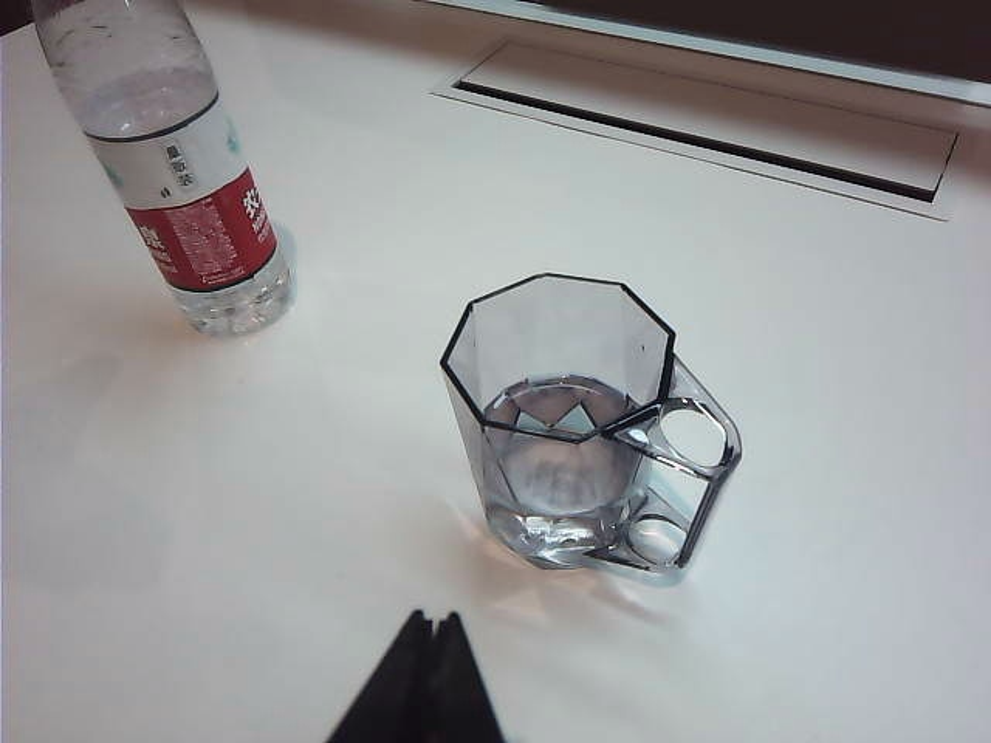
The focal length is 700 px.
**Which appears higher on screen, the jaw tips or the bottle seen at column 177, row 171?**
In the 2D image, the bottle seen at column 177, row 171 appears higher than the jaw tips.

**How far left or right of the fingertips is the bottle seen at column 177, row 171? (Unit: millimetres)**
It's 150 millimetres to the left.

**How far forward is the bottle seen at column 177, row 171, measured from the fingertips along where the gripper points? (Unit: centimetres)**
Estimated 26.5 centimetres.

